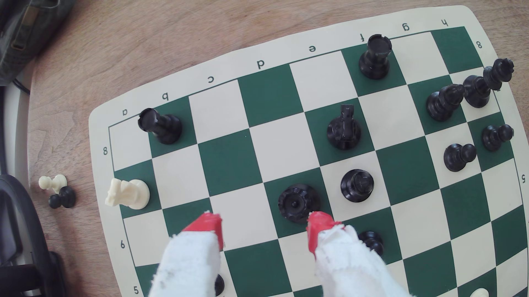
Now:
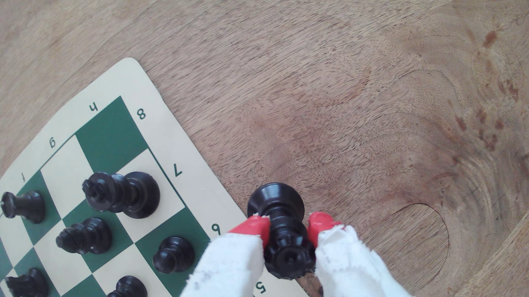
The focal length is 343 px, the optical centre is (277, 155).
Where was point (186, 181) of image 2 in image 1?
[502, 96]
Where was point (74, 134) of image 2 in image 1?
[429, 32]
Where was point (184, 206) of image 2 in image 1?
[499, 111]
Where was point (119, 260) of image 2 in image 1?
[450, 131]
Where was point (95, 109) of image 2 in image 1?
[446, 24]
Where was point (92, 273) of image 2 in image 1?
[424, 135]
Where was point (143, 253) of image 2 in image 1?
[471, 131]
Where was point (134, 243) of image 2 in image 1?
[466, 122]
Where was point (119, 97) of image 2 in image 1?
[463, 27]
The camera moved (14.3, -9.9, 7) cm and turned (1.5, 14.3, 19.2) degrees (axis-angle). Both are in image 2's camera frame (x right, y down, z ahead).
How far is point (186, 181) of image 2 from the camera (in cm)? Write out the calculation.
Same point in image 1: (502, 96)
Lens distortion: too large to triangulate
Estimated depth ~ 17.0 cm
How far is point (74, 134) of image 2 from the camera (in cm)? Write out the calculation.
Same point in image 1: (429, 32)
Lens distortion: too large to triangulate
Estimated depth ~ 16.9 cm
